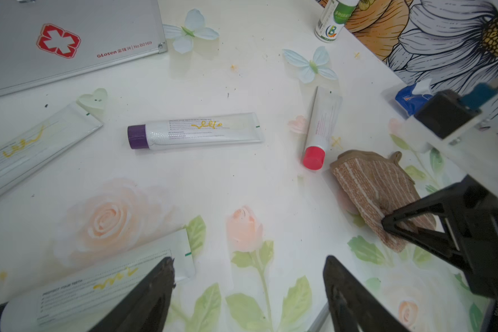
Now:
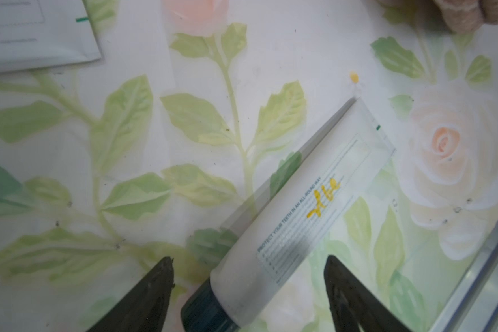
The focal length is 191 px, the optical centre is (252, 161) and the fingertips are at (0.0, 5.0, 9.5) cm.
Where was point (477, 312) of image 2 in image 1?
out of view
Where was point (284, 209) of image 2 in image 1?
out of view
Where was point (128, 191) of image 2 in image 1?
out of view
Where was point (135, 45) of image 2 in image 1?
[213, 262]
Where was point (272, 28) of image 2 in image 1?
[288, 240]
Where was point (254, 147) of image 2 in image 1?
[280, 329]
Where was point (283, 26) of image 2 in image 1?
[294, 238]
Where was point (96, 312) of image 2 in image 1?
out of view
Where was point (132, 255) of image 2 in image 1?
out of view
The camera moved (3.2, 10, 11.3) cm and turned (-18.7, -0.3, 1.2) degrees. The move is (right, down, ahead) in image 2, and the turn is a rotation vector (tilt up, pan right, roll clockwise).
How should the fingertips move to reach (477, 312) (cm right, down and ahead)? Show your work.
Match in image 1: out of view, so can't triangulate
Estimated depth ≈ 15.1 cm
Right of the camera ≈ 17.9 cm
Down from the camera ≈ 11.2 cm
Offset = (right, down, depth) - fingertips = (17.9, 11.2, 15.1) - (0.0, 5.0, 9.5) = (17.9, 6.2, 5.6) cm
Would closing now pinch that exact spot? no
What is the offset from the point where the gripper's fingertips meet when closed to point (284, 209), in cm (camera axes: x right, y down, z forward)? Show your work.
Match in image 1: out of view, so can't triangulate
Estimated depth ≈ 11.9 cm
Right of the camera ≈ 2.0 cm
Down from the camera ≈ 2.8 cm
Offset = (right, down, depth) - fingertips = (2.0, 2.8, 11.9) - (0.0, 5.0, 9.5) = (2.0, -2.2, 2.4) cm
Would closing now pinch that exact spot? no
